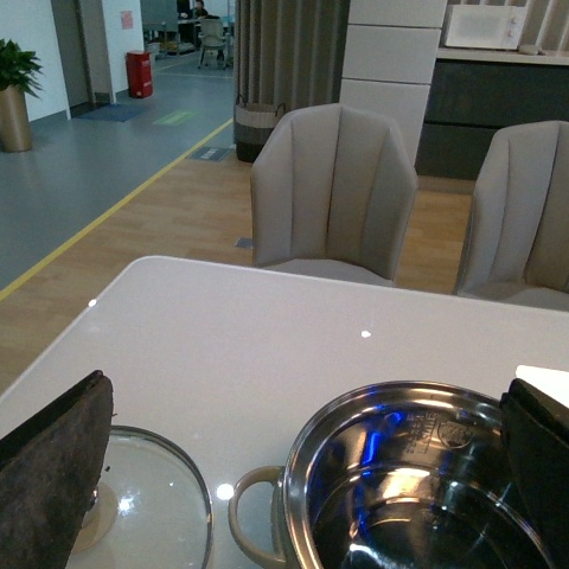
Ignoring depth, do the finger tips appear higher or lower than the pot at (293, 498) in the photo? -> higher
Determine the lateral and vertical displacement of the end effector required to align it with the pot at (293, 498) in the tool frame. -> right: 1.3 cm, down: 20.9 cm
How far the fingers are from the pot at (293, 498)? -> roughly 24.5 cm
